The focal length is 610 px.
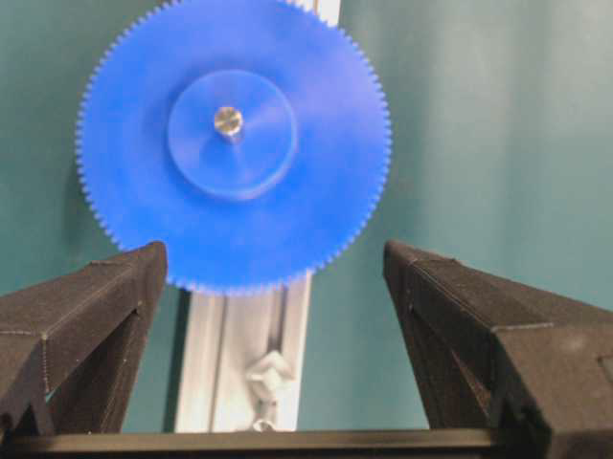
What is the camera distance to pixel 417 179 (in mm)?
343

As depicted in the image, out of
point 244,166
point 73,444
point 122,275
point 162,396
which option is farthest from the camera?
point 162,396

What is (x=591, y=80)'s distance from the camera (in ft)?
1.16

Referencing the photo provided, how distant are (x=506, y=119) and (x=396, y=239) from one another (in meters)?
0.10

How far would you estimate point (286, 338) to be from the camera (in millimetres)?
311

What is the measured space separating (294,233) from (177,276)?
0.06m

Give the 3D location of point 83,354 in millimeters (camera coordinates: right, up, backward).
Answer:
(-40, -24, -115)

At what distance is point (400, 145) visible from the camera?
345 mm

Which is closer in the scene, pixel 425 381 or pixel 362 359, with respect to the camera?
pixel 425 381

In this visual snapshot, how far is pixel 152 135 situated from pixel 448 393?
20.3cm

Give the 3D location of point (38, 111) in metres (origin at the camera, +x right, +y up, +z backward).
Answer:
(-0.145, 0.065, -0.342)

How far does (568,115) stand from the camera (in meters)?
0.35

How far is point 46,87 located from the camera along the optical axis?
34.4cm

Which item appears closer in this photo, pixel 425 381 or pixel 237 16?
pixel 425 381

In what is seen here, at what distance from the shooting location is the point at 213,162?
0.28 m

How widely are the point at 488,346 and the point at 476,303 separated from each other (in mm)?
14

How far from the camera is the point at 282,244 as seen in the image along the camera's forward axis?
0.929 feet

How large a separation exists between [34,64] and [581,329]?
335 millimetres

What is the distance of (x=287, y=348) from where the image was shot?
12.20 inches

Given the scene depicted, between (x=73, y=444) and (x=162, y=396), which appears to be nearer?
(x=73, y=444)

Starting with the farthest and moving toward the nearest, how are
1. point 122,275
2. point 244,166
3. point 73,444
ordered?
point 244,166
point 122,275
point 73,444

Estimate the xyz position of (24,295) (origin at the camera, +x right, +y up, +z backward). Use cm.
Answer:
(-5.3, -1.4, -11.8)

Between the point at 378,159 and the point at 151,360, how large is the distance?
0.16m
